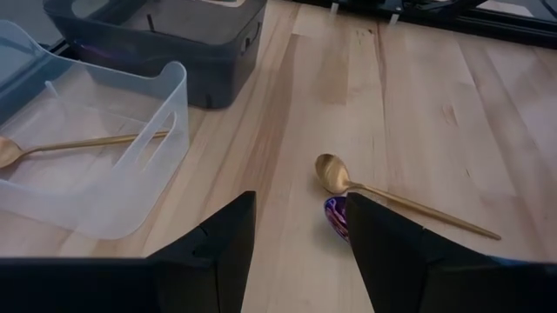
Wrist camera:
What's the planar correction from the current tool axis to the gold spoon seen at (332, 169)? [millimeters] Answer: right 36 / down 42
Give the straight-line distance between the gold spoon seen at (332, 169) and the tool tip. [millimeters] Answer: 152
